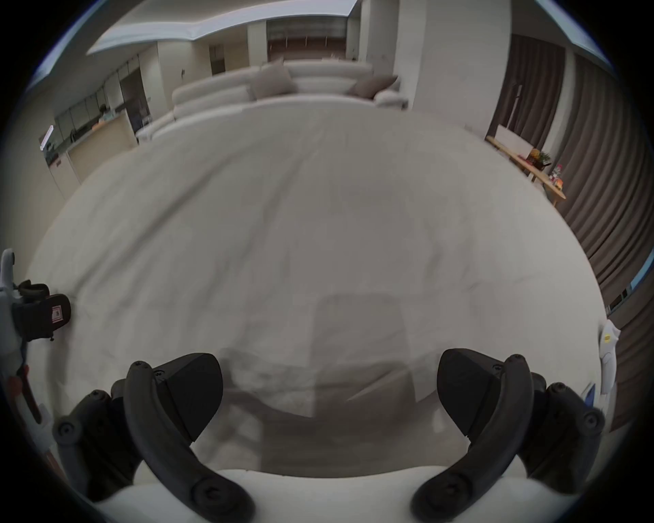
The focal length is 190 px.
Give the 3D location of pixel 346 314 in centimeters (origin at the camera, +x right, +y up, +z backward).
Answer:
(0.9, -2.4, -8.8)

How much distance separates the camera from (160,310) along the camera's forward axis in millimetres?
80

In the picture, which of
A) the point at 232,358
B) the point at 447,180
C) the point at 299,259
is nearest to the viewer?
the point at 232,358

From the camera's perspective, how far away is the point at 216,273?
9.3cm

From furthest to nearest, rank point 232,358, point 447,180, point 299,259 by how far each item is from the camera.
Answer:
point 447,180
point 299,259
point 232,358

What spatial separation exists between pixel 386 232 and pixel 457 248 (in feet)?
0.17

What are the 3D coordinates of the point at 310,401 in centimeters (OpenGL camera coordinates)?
(-0.7, -5.8, -6.7)

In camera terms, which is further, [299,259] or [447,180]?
[447,180]

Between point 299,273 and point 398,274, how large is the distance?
52 millimetres

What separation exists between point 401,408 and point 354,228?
96mm

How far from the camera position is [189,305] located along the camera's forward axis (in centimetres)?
8.3

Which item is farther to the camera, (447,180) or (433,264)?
(447,180)

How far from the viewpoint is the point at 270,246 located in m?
0.10

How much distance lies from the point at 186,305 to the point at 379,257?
0.11 meters

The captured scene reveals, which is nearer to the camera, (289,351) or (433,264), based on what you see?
(289,351)

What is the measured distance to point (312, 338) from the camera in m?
0.08

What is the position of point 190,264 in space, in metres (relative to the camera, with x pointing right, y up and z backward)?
(-0.079, -0.001, -0.096)

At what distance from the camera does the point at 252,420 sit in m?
0.06

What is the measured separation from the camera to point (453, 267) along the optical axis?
0.10m

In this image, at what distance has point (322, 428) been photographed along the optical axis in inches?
2.41

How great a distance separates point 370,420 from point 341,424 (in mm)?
13

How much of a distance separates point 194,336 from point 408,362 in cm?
10.2

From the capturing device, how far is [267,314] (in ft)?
0.28
